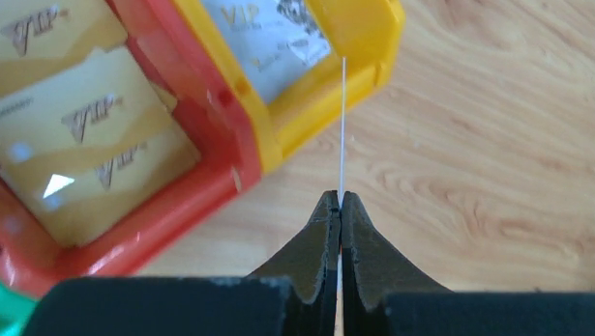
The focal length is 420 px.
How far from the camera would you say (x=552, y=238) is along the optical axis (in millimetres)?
434

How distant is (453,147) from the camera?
1.219ft

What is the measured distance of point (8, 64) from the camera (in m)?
0.233

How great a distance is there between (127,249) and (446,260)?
26.9cm

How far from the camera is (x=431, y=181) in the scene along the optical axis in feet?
1.187

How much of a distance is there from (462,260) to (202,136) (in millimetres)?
265

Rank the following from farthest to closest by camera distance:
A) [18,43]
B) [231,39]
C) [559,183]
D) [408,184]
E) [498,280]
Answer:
1. [559,183]
2. [498,280]
3. [408,184]
4. [231,39]
5. [18,43]

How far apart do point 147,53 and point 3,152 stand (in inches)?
3.49

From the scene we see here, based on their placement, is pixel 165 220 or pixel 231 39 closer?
pixel 165 220

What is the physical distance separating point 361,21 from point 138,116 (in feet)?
0.499

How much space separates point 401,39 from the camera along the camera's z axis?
1.131ft

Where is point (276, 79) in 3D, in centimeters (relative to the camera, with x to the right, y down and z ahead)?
(-1.4, -6.2, 29.4)

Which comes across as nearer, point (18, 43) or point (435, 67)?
point (18, 43)

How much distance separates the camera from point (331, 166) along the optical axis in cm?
32.2

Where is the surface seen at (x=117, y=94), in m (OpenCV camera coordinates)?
(-0.103, -0.043, 0.252)

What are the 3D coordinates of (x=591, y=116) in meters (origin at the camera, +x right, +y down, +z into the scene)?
(0.350, -0.061, 0.458)

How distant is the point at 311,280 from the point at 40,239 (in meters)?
0.201

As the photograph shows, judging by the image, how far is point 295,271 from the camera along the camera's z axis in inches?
3.17

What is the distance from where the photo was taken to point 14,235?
19.5cm

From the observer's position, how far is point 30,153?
23.7 cm

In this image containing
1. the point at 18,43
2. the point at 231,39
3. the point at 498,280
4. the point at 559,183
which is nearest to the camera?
the point at 18,43

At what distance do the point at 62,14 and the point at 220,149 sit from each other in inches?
4.43

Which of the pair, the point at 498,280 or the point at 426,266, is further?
the point at 498,280
